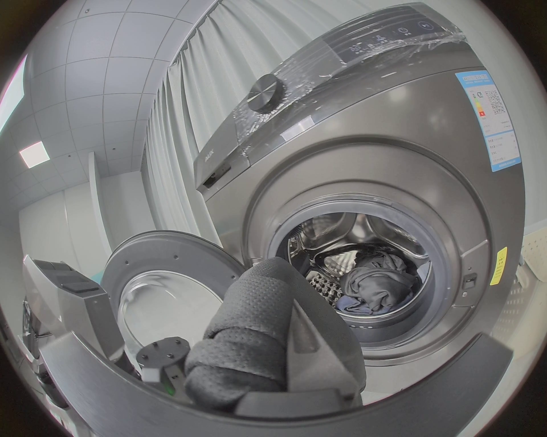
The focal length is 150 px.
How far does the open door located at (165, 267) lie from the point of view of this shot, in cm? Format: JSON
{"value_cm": 26.0}

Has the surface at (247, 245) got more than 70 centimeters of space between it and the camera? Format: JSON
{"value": false}

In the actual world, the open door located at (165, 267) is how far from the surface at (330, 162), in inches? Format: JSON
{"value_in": 14.1}

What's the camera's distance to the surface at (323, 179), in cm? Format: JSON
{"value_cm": 18.7}

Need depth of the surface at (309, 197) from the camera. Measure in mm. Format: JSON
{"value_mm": 208}

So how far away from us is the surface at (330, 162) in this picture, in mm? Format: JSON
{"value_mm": 172}

